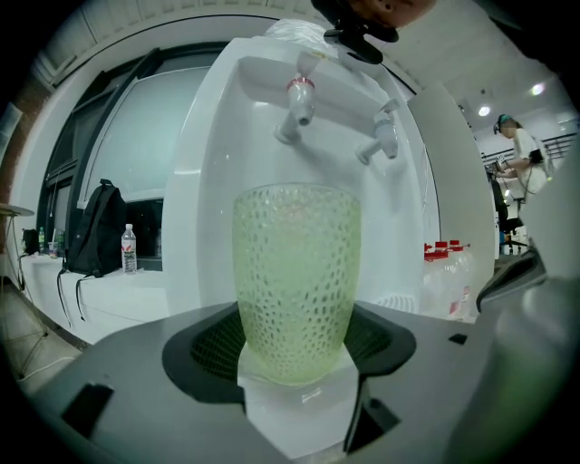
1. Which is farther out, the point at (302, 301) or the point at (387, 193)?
point at (387, 193)
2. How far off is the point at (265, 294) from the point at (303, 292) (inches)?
0.8
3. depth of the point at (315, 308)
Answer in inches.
2.7
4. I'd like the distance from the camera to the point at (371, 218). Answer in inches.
6.3
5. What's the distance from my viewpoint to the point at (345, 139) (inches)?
6.1
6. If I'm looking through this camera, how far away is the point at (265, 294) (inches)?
2.7
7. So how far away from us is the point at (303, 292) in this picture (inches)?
2.6
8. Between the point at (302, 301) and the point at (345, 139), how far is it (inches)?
7.7
